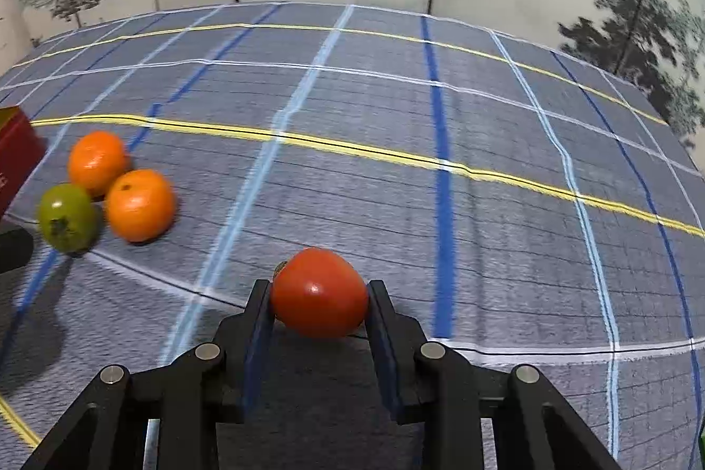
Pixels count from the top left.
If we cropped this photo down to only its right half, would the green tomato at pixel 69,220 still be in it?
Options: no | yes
no
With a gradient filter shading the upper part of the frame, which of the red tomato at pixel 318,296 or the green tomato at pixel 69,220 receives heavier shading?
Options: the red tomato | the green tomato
the green tomato
